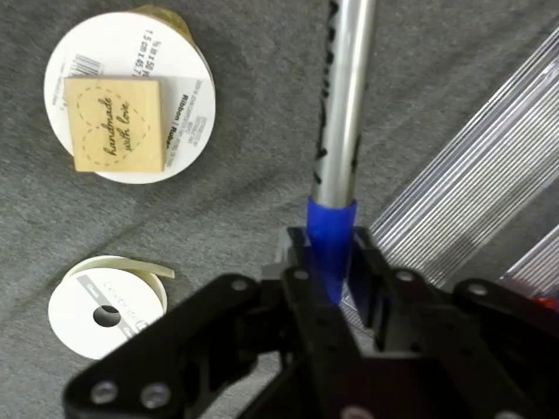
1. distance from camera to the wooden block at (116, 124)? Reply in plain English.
The range from the camera to the wooden block at (116, 124) is 0.231 meters.
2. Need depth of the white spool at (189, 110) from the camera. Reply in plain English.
The z-distance from the camera to the white spool at (189, 110) is 0.256 meters.
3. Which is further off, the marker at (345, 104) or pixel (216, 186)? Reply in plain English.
Checking the marker at (345, 104) against pixel (216, 186), the farther from the camera turns out to be pixel (216, 186).
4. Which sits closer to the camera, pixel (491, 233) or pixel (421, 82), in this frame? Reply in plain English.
From the camera's viewpoint, the closer of pixel (491, 233) and pixel (421, 82) is pixel (421, 82).
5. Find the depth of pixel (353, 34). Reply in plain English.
Along the camera's viewing axis, pixel (353, 34) is 0.129 meters out.
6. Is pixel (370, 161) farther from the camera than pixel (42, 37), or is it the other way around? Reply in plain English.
Depth comparison of pixel (370, 161) and pixel (42, 37): the farther is pixel (370, 161).
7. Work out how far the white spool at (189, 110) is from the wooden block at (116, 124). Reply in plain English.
From the white spool at (189, 110) to the wooden block at (116, 124) it is 0.045 meters.
